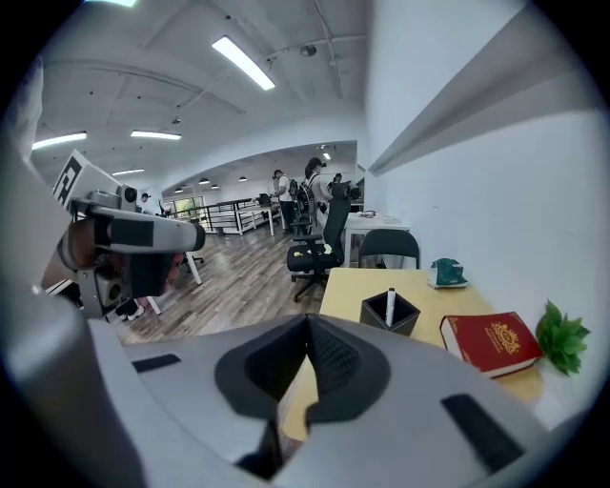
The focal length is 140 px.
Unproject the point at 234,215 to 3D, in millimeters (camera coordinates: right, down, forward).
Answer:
(-2234, -854, 4105)

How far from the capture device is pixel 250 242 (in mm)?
3498

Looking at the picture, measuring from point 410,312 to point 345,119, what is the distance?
357.3 cm

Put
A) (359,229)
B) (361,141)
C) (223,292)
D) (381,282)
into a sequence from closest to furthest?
(381,282)
(359,229)
(223,292)
(361,141)

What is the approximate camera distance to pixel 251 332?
0.227 feet

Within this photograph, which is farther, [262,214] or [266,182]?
[262,214]

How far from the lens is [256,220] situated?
5.029 m

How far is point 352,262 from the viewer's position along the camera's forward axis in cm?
219.6

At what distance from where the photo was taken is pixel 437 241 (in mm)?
702

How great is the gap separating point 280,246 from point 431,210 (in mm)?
2782

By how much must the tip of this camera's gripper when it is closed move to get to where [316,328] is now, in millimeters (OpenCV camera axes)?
(13, 7, -14)

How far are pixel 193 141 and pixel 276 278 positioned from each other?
5.278 m

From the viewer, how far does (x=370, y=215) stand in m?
1.554

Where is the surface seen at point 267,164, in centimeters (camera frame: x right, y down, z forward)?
(-139.2, -273.1, 450.2)

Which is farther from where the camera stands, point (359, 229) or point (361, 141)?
point (361, 141)

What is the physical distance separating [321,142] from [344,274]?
3.167 metres

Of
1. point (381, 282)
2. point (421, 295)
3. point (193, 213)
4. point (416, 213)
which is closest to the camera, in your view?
point (421, 295)

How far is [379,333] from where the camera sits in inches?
2.64

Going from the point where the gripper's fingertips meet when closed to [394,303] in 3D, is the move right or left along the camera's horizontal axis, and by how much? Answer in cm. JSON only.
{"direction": "right", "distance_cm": 20.1}

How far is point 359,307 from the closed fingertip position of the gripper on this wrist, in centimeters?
39.4

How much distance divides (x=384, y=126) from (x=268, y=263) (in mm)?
2475

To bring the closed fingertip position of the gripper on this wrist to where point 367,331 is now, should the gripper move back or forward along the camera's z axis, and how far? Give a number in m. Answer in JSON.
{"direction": "back", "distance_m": 0.035}

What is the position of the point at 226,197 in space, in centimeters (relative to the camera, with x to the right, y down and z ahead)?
(-321.9, -181.8, 512.0)

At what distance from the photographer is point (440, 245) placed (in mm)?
661

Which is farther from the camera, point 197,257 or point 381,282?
point 197,257

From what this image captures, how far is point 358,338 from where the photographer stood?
0.211 ft

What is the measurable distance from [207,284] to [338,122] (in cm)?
388.7
